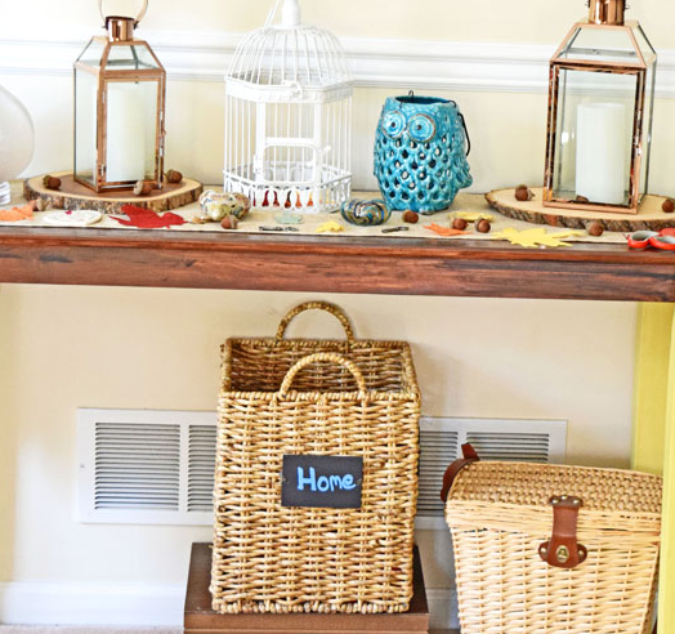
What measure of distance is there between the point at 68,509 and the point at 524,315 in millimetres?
905

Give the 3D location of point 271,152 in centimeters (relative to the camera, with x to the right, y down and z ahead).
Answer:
(-12, -29, 226)

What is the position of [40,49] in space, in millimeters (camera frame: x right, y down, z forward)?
(-508, -457, 2200)

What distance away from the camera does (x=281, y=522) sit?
6.95 ft

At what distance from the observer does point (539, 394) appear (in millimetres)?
2367

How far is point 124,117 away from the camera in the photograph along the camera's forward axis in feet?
6.74

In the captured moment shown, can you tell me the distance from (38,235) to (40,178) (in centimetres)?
31

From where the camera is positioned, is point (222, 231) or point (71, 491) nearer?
point (222, 231)

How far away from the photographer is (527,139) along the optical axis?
227cm

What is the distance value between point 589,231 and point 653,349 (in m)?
0.43

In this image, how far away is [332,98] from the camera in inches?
82.1

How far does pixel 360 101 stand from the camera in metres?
2.26

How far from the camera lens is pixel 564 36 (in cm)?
220

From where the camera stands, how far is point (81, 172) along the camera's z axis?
2145 mm

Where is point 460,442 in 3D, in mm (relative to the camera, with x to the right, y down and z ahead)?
(225, 230, 2386)

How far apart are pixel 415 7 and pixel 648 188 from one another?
1.70 ft

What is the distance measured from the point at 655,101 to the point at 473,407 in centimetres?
63

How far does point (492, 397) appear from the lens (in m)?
2.37

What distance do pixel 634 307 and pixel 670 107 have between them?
0.36 metres
